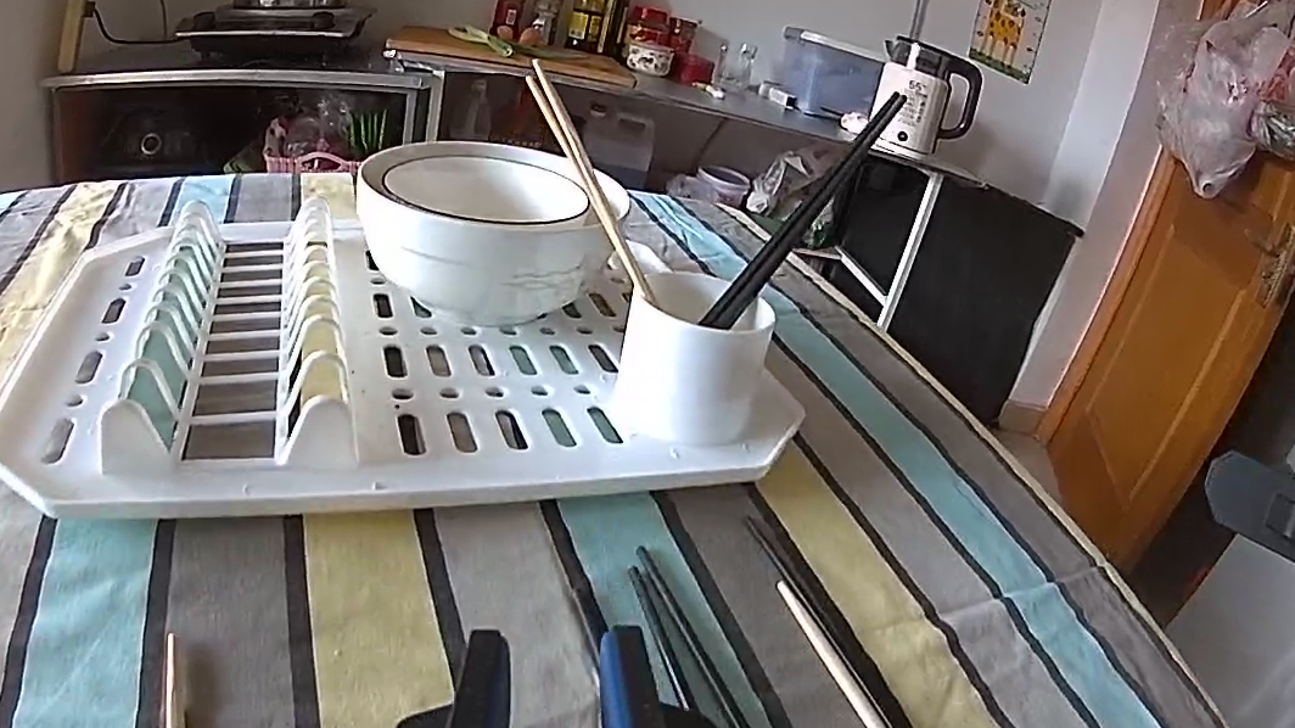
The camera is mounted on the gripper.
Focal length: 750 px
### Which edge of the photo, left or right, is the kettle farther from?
left

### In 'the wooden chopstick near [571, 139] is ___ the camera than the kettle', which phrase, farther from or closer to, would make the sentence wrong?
farther from

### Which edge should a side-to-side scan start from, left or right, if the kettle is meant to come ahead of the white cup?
right

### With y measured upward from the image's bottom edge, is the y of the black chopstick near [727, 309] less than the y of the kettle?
yes

